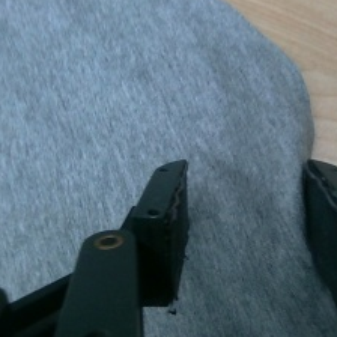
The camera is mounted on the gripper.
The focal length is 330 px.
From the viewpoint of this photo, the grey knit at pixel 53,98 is 136 millimetres away.
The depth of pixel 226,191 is 101 millimetres.
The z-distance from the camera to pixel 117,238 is 71 millimetres.
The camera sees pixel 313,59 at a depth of 125 millimetres.
